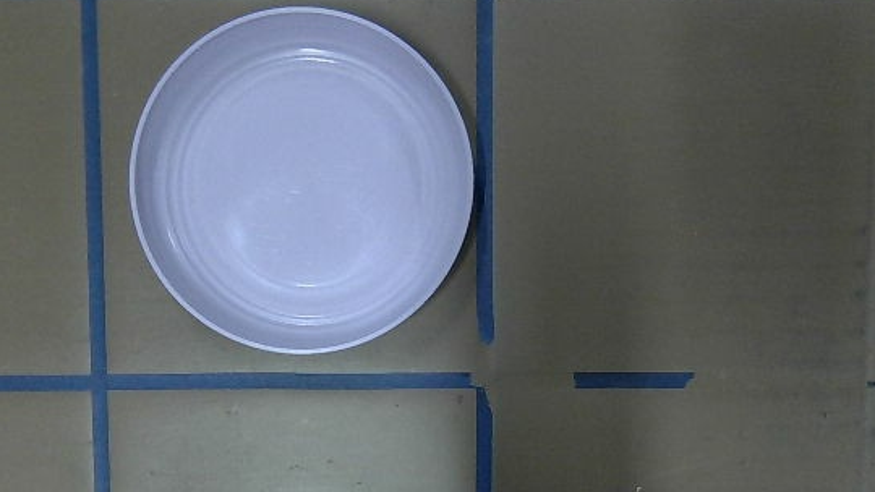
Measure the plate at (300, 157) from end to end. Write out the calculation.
Actual size ≈ 20.4 cm
Endpoints: (301, 8), (301, 353)
Size in pixels = 353 - 8 = 345 px
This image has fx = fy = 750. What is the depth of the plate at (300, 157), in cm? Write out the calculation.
Distance from the camera = focal length × actual size / size in pixels = 750 × 20.4 / 345 = 44.3 cm
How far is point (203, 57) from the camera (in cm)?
44.3
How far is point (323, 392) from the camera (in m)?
0.467
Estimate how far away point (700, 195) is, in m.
0.458
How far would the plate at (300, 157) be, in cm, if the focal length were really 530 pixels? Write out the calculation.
Distance from the camera = focal length × actual size / size in pixels = 530 × 20.4 / 345 = 31.3 cm
